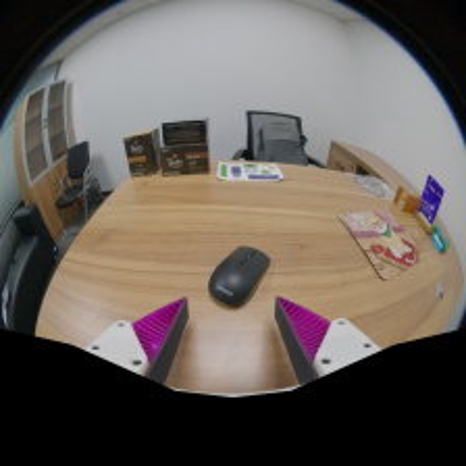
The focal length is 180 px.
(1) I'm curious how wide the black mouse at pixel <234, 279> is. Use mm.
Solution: 53 millimeters
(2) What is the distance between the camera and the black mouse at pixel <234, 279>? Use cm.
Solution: 22.8 centimeters
